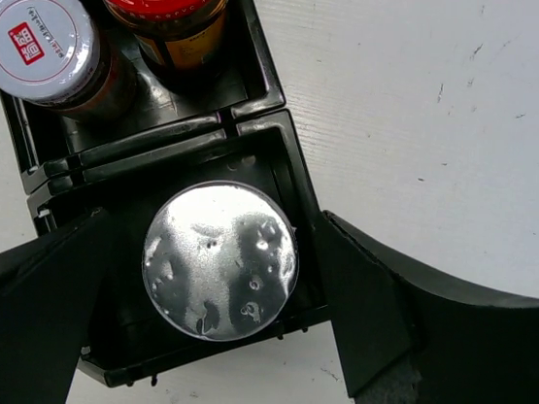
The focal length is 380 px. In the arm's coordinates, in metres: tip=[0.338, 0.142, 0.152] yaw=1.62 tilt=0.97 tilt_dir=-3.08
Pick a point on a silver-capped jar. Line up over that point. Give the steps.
Silver-capped jar: at (220, 260)
Where the gripper would land: (212, 218)
Gap right in the picture: about 0.003 m
Gap up in the picture: about -0.014 m
Picture right, in the arm's axes = (cos(yaw), sin(yaw)) = (cos(1.62), sin(1.62)) = (-0.049, 0.999)
Picture up, in the arm's axes = (-sin(yaw), cos(yaw)) = (-0.999, -0.049)
Move = gap right * picture right + gap up * picture up = 0.003 * (-0.049, 0.999) + (-0.014) * (-0.999, -0.049) = (0.014, 0.004) m
New position = tip + move = (0.338, 0.142) + (0.014, 0.004) = (0.352, 0.146) m
Length of the move = sqrt(0.014^2 + 0.004^2) = 0.015 m
Lined up to begin with (within 0.02 m)? 0.015 < 0.02, so yes
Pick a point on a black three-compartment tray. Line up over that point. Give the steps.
Black three-compartment tray: at (226, 131)
Where the gripper would land: (212, 218)
Gap right in the picture: about 0.003 m
Gap up in the picture: about 0.047 m
Picture right, in the arm's axes = (cos(yaw), sin(yaw)) = (cos(1.62), sin(1.62)) = (-0.049, 0.999)
Picture up, in the arm's axes = (-sin(yaw), cos(yaw)) = (-0.999, -0.049)
Move = gap right * picture right + gap up * picture up = 0.003 * (-0.049, 0.999) + 0.047 * (-0.999, -0.049) = (-0.047, 0.001) m
New position = tip + move = (0.338, 0.142) + (-0.047, 0.001) = (0.291, 0.143) m
Length of the move = sqrt((-0.047)^2 + 0.001^2) = 0.047 m
Lined up to begin with (within 0.02 m)? 0.047 >= 0.02, so no
